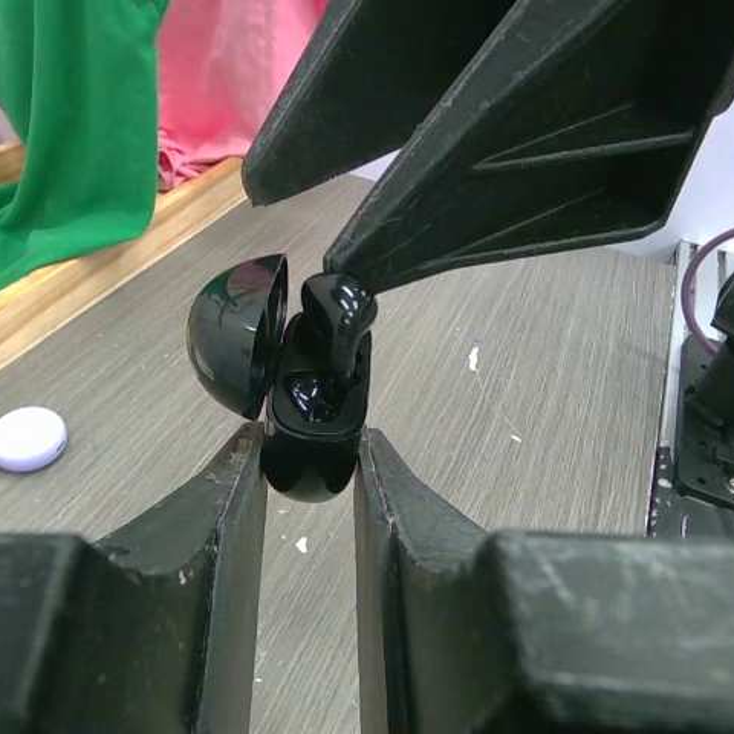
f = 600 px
**Give me the depth of the dark glossy earbud located at (237, 320). A rough figure will do.**
114 millimetres

**Please work out how wide the dark glossy earbud located at (237, 320) is. A rough figure will do.**
19 millimetres

